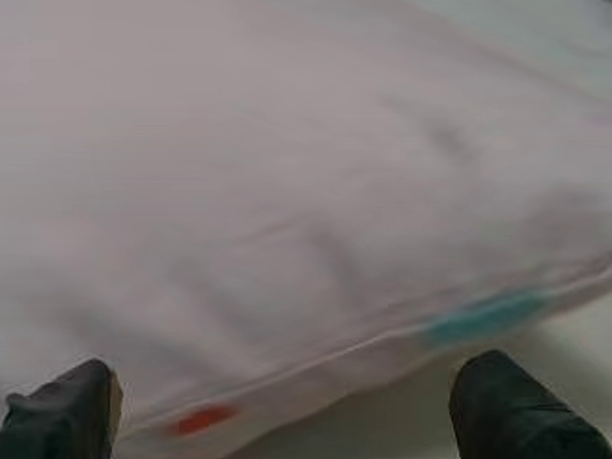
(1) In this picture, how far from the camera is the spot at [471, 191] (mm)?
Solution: 203
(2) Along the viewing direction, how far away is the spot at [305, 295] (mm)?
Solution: 192
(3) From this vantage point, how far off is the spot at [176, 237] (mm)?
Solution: 190
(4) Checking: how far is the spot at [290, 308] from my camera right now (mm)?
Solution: 191
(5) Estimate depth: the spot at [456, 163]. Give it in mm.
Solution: 203
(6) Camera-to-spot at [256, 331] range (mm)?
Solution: 189
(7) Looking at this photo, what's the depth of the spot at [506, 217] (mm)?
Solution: 202
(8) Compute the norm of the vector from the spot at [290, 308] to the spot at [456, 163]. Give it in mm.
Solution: 57
